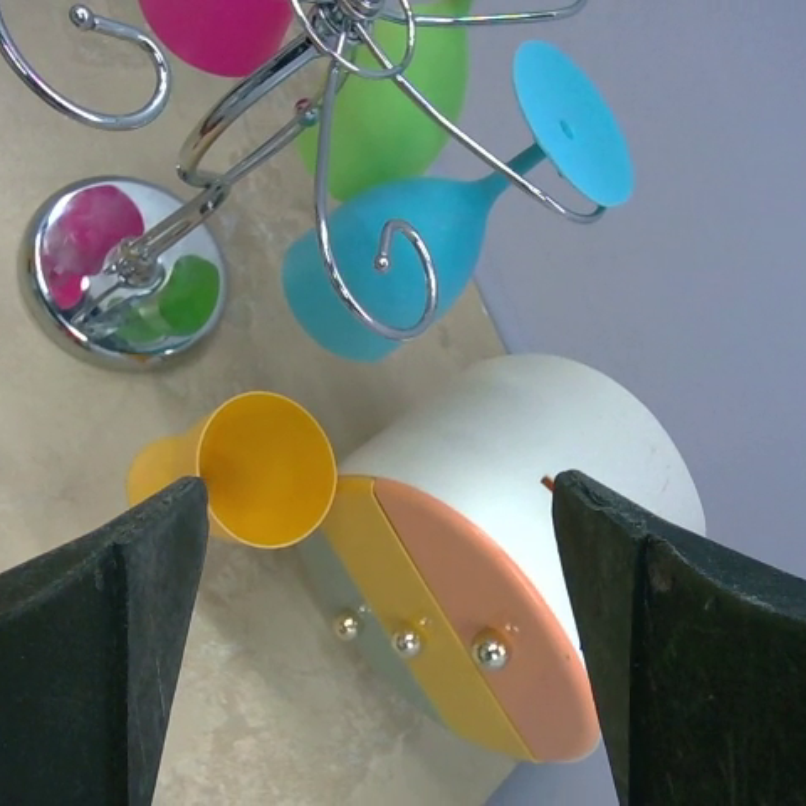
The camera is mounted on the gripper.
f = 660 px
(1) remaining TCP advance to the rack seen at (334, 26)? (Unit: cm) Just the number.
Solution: 17.4
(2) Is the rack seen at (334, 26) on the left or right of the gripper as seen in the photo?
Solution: left
